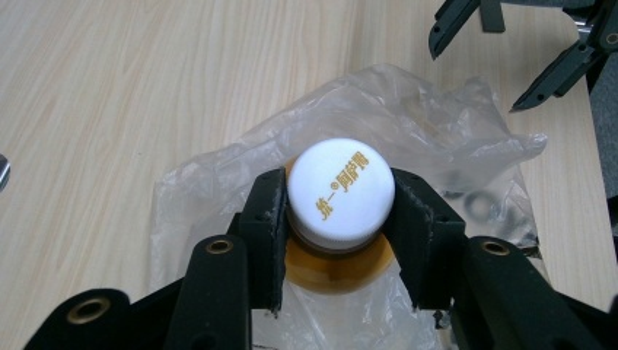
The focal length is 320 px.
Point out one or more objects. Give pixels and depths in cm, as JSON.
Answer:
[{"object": "white cap", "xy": [340, 191], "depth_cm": 7.2}]

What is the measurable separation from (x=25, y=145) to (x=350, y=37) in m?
0.309

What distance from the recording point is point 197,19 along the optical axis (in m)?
0.316

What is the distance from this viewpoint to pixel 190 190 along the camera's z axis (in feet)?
0.731

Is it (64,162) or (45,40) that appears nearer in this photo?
(64,162)

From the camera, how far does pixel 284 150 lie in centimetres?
23.6

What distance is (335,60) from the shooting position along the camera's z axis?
0.298 m

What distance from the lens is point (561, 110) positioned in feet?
0.922

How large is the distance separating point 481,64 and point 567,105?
3.26 inches

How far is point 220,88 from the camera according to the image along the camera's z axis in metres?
0.290

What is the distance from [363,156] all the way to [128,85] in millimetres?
293

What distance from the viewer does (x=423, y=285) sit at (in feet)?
0.248

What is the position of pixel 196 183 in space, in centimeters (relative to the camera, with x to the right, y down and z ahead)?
(-7.9, 0.5, 22.1)

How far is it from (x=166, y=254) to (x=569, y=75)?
267mm

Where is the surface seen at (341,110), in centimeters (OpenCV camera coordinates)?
(2.5, -5.0, 24.1)

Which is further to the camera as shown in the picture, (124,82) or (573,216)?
(124,82)

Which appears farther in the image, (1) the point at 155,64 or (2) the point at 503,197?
(1) the point at 155,64

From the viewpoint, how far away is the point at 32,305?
0.232m
